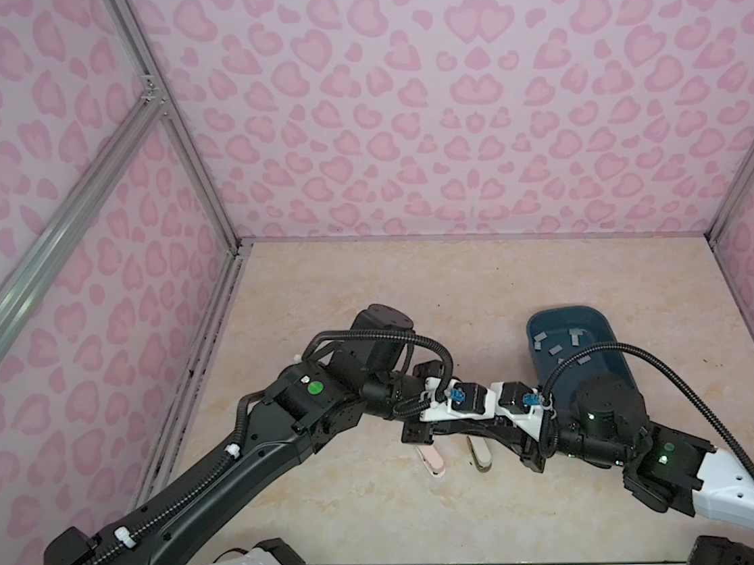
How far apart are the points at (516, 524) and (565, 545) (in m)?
0.08
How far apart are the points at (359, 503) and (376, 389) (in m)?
0.36
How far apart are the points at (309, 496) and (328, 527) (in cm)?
6.3
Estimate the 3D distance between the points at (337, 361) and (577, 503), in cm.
52.0
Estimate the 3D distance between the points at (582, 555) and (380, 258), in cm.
73.4
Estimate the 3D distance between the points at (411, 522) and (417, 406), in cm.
33.3
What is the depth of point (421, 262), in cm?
119.2
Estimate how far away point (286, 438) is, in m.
0.48
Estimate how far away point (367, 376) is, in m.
0.55
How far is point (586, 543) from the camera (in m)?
0.81
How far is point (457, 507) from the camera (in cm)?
84.2
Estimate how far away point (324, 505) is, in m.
0.84
